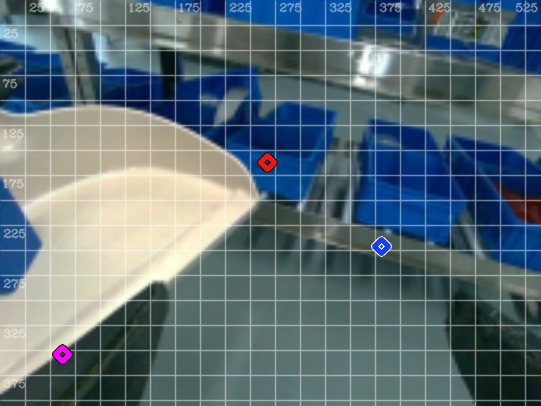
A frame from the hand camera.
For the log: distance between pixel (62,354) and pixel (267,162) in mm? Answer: About 1128 mm
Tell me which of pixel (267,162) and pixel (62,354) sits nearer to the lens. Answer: Pixel (62,354)
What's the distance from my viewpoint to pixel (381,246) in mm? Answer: About 1127 mm
